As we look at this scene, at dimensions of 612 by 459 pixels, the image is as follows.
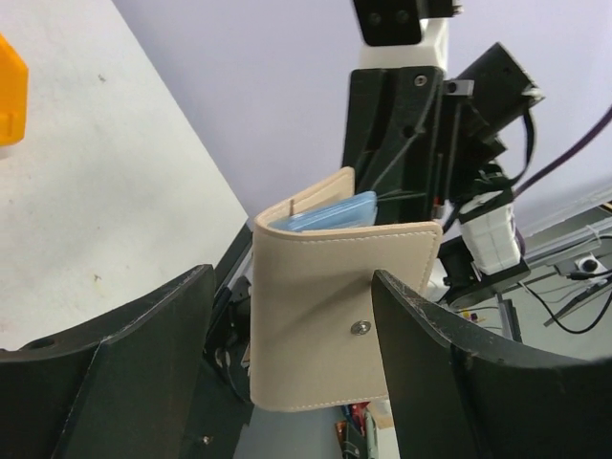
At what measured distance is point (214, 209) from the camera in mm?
671

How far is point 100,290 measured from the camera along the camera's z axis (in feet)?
1.24

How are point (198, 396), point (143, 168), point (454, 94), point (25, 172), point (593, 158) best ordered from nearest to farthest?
point (454, 94), point (25, 172), point (198, 396), point (143, 168), point (593, 158)

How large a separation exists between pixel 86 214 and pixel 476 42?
0.70m

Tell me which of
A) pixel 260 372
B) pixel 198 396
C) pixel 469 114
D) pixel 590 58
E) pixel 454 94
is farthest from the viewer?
pixel 590 58

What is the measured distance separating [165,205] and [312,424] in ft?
1.48

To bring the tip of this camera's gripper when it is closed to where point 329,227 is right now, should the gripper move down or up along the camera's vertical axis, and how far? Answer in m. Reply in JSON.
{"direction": "up", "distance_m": 0.020}

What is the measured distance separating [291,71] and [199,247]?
38.1 cm

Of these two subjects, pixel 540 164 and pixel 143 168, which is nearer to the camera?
pixel 143 168

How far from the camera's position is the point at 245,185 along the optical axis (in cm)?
79.5

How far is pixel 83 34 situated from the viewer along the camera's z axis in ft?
1.76

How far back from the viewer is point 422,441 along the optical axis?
85mm

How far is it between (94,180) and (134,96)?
220 mm

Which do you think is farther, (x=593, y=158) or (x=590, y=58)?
(x=593, y=158)

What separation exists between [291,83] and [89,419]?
2.383 feet

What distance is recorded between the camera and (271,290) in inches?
5.70

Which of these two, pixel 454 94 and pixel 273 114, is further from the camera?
pixel 273 114

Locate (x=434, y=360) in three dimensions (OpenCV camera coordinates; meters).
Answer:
(0.027, 0.026, 0.077)

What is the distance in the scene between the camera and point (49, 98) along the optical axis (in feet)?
1.40

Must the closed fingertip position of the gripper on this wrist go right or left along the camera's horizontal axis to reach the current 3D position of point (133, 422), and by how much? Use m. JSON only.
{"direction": "left", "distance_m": 0.033}

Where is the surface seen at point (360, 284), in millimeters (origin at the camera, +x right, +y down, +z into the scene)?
(22, 20, 147)

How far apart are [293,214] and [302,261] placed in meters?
0.03

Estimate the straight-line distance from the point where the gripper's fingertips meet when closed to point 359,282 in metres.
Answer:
0.03

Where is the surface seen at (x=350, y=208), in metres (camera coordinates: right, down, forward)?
(0.021, -0.011, 0.169)

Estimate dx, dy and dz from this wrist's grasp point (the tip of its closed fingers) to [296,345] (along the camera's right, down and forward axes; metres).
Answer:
(0.002, 0.030, 0.008)

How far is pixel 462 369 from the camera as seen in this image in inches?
2.50

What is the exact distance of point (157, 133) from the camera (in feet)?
1.98
